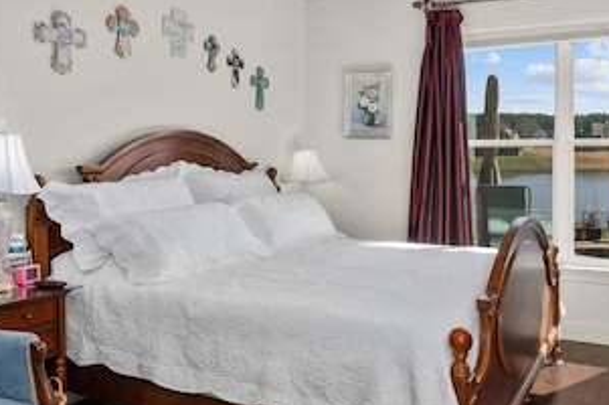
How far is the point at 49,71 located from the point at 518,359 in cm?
258

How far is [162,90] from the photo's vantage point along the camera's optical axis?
12.3 feet

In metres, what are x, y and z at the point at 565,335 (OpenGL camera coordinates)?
(1.81, -0.91, -4.11)

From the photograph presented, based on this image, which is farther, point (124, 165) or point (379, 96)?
point (379, 96)

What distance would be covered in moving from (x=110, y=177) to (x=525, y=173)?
2841mm

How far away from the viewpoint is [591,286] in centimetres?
399

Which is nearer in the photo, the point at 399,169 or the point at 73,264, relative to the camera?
the point at 73,264

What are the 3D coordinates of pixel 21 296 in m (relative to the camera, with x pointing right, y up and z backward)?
(-1.10, -0.36, -2.60)

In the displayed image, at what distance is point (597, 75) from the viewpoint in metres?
4.04

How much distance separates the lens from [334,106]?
495 centimetres

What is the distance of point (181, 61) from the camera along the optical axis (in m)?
3.86

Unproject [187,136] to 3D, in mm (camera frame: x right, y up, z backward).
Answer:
(-699, 412, -3852)

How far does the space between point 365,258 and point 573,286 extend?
1763mm

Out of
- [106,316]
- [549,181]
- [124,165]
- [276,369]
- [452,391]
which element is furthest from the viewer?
[549,181]

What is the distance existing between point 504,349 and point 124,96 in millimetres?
2422

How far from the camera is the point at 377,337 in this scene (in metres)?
2.03

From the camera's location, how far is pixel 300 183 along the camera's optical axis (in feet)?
16.0

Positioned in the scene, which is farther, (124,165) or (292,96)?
(292,96)

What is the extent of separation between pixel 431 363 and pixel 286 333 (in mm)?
554

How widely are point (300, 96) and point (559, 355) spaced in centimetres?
278

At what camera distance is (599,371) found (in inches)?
136

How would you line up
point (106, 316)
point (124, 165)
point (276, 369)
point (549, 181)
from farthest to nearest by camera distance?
point (549, 181) → point (124, 165) → point (106, 316) → point (276, 369)

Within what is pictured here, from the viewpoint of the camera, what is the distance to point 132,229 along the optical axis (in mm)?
2862
